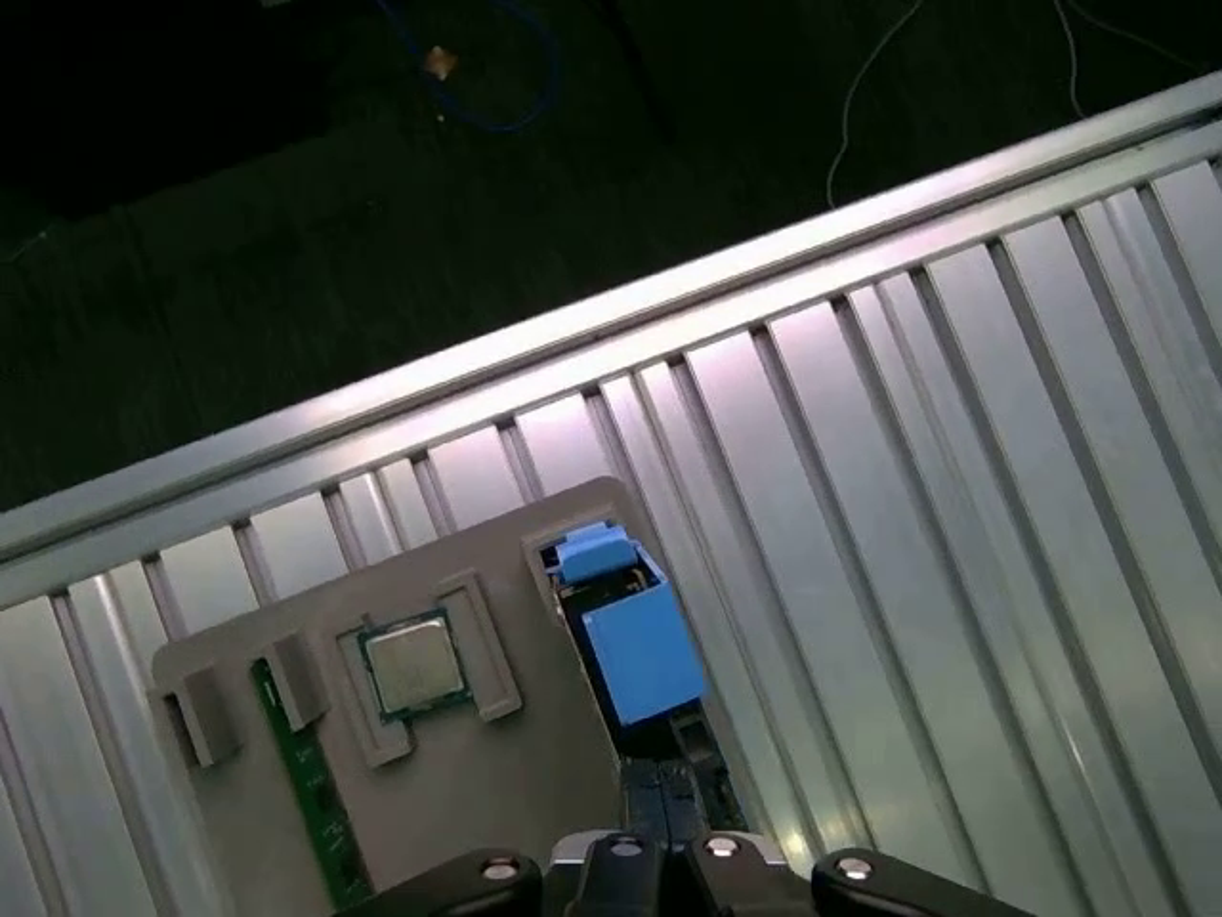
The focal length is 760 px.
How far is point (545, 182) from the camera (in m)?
1.132
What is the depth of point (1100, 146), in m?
0.351
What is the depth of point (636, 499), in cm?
33.1
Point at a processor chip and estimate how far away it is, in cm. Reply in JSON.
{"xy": [413, 663], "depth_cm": 29.7}
